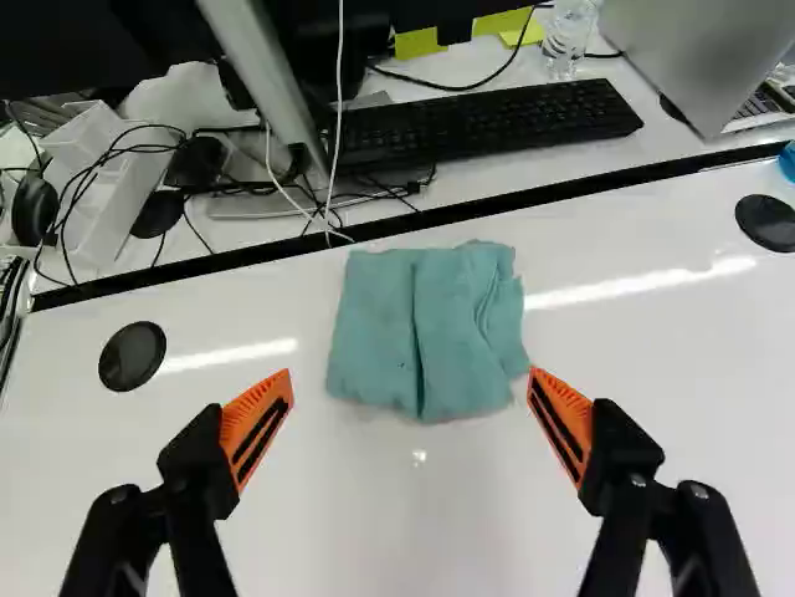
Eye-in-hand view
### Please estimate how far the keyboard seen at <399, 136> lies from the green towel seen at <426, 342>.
Around 30.0 centimeters.

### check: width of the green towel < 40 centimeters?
Yes.

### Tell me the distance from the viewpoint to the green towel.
Its depth is about 31.6 centimeters.

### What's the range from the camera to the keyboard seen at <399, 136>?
41.8 centimeters or so.

